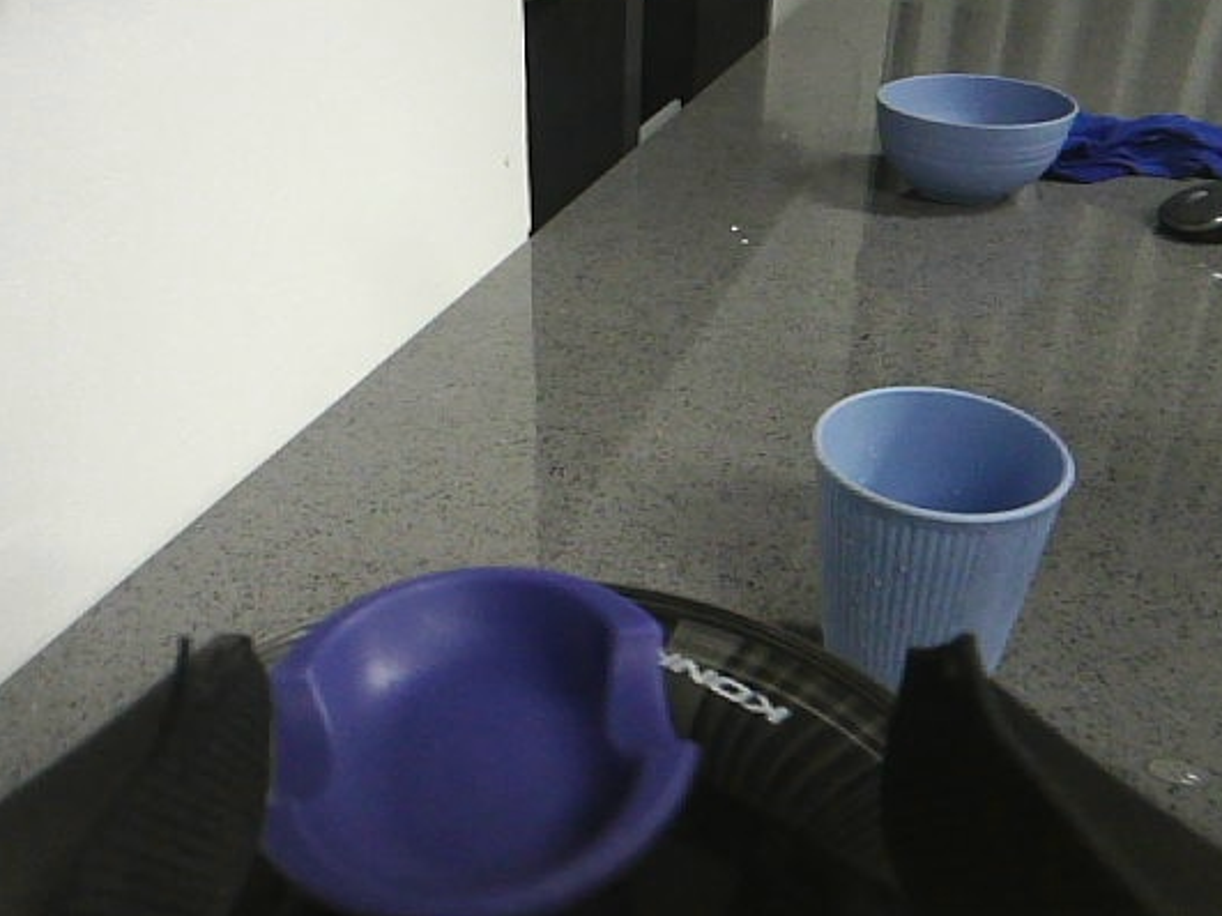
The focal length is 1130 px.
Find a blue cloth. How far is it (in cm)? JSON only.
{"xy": [1105, 146], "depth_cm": 93.0}
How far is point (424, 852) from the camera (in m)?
0.154
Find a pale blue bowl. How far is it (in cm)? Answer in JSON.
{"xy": [963, 134], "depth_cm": 81.6}
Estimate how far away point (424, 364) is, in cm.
64.9
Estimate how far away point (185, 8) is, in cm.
45.8
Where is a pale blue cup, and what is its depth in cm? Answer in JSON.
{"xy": [942, 484], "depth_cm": 41.4}
